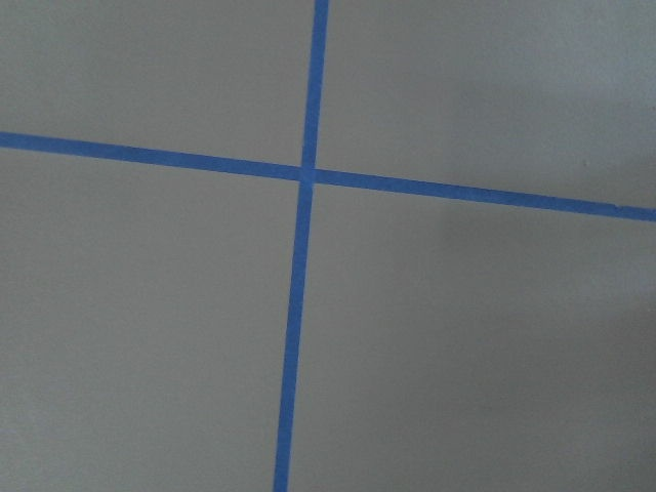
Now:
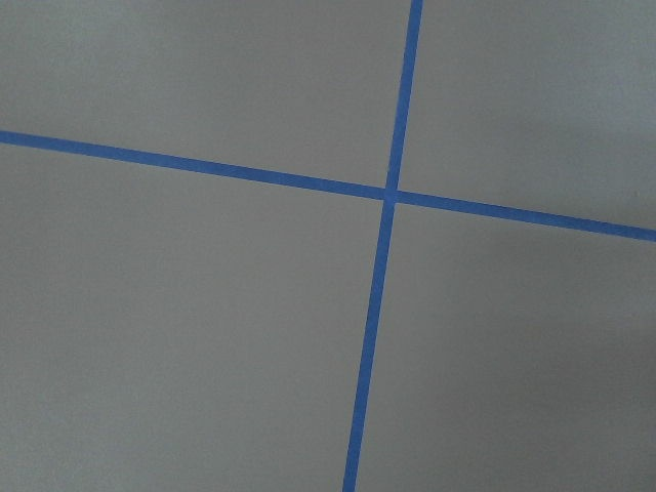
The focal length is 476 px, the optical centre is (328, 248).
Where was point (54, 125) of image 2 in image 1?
out of view
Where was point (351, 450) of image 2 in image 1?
[276, 474]
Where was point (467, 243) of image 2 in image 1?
[399, 227]
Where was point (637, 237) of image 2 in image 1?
[587, 210]
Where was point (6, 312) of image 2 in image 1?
out of view
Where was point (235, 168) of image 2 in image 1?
[114, 150]
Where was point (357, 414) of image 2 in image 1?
[281, 432]
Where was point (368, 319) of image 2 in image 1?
[288, 321]
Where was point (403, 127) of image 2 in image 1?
[318, 93]
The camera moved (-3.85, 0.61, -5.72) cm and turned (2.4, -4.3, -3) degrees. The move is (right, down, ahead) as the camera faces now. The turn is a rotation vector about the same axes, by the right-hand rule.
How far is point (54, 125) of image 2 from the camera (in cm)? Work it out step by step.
Same point in image 1: out of view, so can't triangulate
Depth ~ 37.5 cm
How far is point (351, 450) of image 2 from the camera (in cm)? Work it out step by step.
Same point in image 1: (276, 474)
Lens distortion: small
Without the rotation = (276, 474) rotated by (-2.4, 4.3, 3) degrees = (299, 495)
Parallax in x = 299 - 351 = -52 px
Pixels from centre = 299 - 328 = -29 px
Depth = (focal length * move right - pixels from centre * move ahead) / parallax = (476 * (-3.85) - (-29) * (-5.72)) / (-52) = (-1832.6 - 165.88) / (-52) = -1998.48 / (-52) = 38.4 cm
